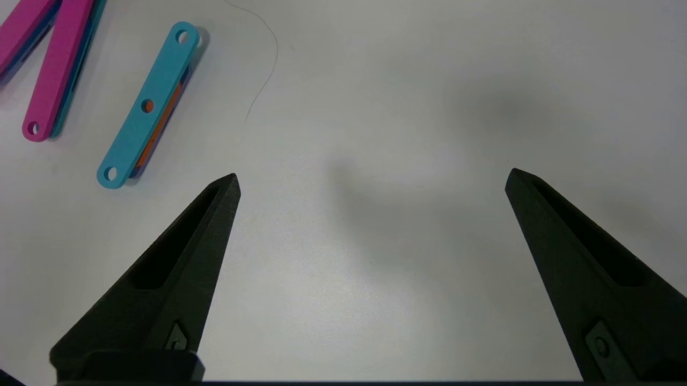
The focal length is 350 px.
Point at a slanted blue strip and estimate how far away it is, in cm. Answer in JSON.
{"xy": [173, 60], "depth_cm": 22.3}
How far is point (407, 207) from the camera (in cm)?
20.6
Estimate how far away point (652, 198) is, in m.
0.19
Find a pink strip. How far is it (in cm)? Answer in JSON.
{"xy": [58, 67], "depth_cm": 23.6}
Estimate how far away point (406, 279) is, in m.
0.20
